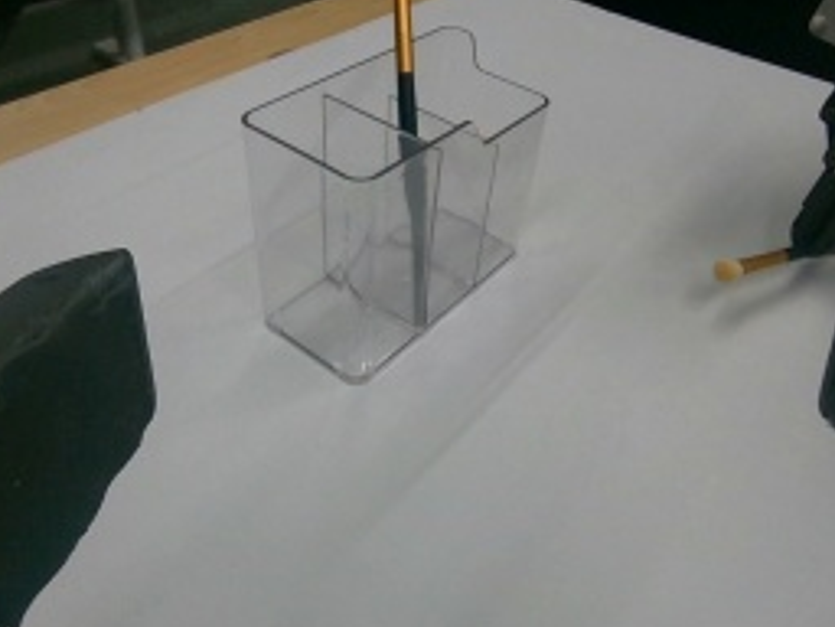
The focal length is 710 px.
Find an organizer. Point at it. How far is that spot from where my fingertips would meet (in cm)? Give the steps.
Where the fingertips would meet: at (468, 276), depth ≈ 10.8 cm
Organizer: at (386, 207), depth ≈ 24.5 cm
Forward = object depth - fingertip depth = 24.5 - 10.8 = 13.7 cm
Right of the fingertips ≈ -2.2 cm
Down from the fingertips ≈ -3.0 cm
Distance = √(forward² + right² + down²) = √(13.7² + (-2.2)² + (-3.0)²) = 14.2 cm
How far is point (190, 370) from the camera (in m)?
0.30
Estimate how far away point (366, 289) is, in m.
0.27
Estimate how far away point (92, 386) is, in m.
0.08
